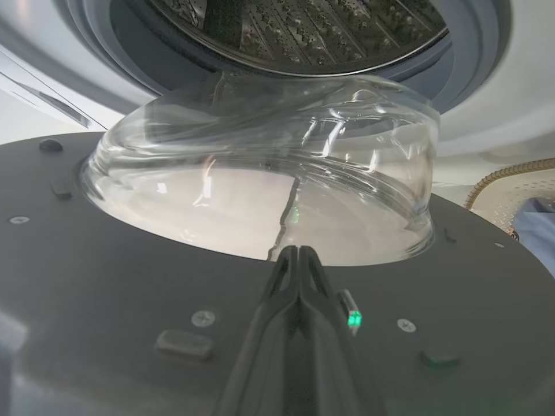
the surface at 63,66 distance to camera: 11 inches
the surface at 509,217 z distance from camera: 16 inches
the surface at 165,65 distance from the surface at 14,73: 5 inches
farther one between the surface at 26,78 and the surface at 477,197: the surface at 477,197
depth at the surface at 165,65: 12 inches
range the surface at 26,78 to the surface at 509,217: 25 inches
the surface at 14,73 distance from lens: 11 inches
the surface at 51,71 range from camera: 11 inches
